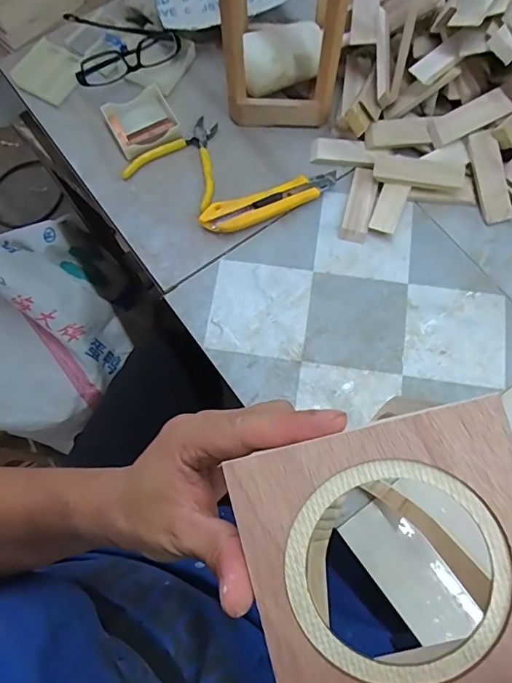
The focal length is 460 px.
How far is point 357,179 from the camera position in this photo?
1.788 feet

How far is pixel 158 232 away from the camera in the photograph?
21.13 inches

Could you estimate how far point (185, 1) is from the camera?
1.889 feet

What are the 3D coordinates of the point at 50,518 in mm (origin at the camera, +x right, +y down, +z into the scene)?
(-127, 110, 284)

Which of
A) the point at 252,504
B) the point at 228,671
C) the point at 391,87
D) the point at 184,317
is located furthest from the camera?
the point at 391,87

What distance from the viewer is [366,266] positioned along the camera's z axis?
51.6cm

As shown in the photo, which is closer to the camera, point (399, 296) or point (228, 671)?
point (228, 671)

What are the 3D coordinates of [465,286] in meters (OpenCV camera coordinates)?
(0.231, -0.060, 0.504)

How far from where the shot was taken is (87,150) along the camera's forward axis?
553mm

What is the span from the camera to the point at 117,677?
29.1 centimetres

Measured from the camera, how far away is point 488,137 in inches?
20.37

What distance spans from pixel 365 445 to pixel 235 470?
0.06m

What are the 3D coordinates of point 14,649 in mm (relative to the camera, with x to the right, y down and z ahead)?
(-135, 172, 254)

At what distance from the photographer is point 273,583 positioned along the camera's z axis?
196 mm

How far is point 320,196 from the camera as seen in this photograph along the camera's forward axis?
0.54 meters

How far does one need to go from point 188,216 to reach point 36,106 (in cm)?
23.0

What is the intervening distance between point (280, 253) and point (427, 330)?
182 mm

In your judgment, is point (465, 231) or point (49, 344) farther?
point (49, 344)

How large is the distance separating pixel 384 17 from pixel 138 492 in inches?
22.46

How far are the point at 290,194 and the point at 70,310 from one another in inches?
17.17

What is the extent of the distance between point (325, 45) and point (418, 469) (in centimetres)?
43.9

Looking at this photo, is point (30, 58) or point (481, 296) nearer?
point (481, 296)

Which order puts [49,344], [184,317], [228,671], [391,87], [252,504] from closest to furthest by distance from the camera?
[252,504] < [228,671] < [184,317] < [391,87] < [49,344]
